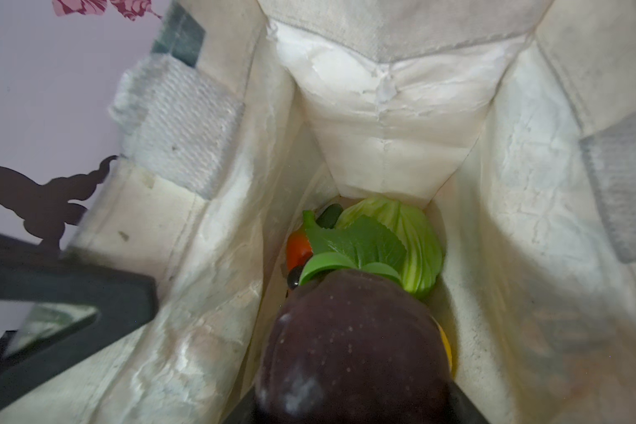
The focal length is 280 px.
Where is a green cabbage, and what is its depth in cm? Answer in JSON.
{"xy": [400, 217], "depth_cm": 22.8}
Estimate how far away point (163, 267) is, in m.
0.102
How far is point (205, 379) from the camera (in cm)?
12.9
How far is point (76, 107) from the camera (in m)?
0.428
